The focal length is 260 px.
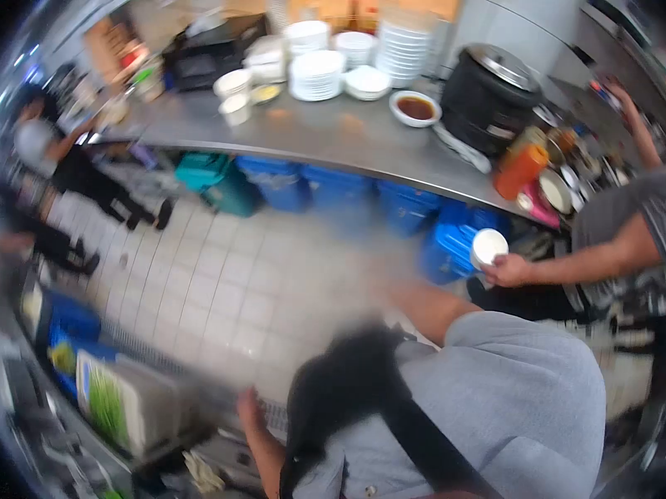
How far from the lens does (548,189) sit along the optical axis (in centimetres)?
61.2

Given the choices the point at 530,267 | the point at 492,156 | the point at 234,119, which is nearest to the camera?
the point at 530,267

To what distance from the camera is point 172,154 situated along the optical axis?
975 mm

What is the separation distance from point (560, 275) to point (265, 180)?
1179 mm

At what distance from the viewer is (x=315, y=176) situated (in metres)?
1.08

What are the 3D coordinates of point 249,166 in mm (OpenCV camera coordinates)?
(-363, -360, 1029)

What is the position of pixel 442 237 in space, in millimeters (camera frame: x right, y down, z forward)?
(429, -49, 939)

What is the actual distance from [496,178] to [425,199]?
34.3cm

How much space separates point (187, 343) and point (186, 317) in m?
0.17

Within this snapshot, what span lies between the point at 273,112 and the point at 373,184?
0.50m

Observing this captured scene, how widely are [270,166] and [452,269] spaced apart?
0.88 meters

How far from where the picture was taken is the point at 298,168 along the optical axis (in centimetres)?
102.5

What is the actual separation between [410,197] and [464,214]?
0.24m

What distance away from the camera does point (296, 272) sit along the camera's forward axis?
1.46 metres

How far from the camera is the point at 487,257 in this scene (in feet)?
2.04

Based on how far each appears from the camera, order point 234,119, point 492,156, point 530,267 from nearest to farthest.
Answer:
1. point 530,267
2. point 492,156
3. point 234,119

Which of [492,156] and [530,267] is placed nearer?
[530,267]

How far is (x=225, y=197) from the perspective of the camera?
1336 mm

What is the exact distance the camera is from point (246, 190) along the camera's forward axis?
128.7 centimetres

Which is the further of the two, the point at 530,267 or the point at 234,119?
the point at 234,119

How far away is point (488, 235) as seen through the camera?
0.63 meters

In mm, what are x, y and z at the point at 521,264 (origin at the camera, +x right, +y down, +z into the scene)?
(469, 37, 515)
